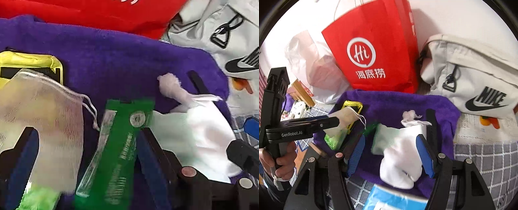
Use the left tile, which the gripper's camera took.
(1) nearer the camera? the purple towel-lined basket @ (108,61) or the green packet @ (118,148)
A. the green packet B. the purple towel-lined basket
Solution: A.
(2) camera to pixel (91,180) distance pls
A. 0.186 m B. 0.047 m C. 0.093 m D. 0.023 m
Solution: A.
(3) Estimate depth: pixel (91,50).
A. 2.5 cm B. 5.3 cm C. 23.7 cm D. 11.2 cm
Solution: C.
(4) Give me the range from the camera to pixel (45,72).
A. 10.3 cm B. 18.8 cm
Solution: B.
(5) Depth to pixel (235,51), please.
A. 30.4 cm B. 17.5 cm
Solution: A.
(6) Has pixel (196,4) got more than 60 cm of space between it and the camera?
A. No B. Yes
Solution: A.
